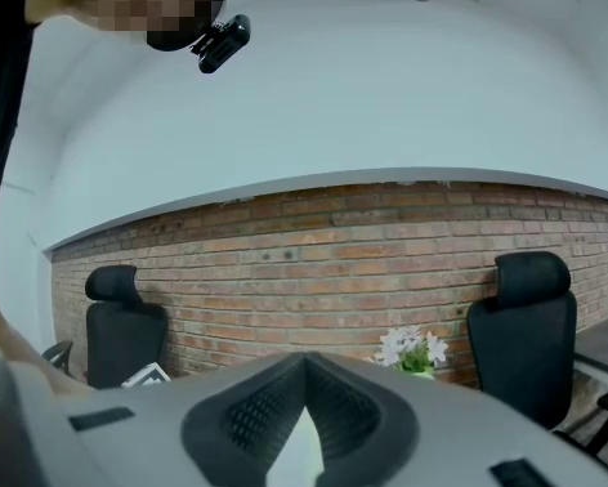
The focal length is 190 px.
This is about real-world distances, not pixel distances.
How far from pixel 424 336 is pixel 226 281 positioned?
2.466ft

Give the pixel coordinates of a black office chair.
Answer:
(530,313)

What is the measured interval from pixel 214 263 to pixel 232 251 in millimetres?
99

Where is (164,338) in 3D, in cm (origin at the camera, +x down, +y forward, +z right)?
(43.8, 73.2, -65.4)

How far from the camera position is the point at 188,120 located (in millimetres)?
741

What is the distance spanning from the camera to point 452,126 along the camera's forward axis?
0.523 meters

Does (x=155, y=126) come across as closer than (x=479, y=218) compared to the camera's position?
No

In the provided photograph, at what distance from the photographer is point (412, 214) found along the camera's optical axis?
0.650 meters

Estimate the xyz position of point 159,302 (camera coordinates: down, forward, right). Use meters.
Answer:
(0.284, 0.803, -0.717)

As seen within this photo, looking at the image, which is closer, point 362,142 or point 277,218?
point 362,142

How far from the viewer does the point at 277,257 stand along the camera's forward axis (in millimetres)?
719

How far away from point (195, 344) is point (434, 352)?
90.8 centimetres

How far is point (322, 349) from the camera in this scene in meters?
0.635

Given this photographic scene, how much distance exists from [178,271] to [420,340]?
3.286 feet

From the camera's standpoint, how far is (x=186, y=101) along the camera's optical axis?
2.540 feet

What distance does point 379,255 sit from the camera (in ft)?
2.139

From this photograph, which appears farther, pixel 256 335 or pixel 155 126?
pixel 155 126

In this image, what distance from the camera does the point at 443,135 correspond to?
1.723 ft
